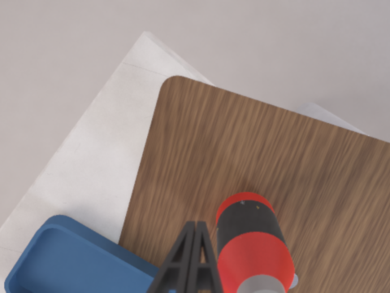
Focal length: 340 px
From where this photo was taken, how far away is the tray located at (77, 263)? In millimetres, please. Approximately 314 millimetres.
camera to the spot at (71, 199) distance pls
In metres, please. About 0.300 metres from the camera.
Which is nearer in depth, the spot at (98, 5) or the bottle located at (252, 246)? The bottle located at (252, 246), by the look of it.
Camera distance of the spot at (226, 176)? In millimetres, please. That's 288 millimetres.
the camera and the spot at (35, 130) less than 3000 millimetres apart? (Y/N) Y.
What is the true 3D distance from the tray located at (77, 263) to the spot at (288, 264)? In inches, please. Close to 7.6 inches.
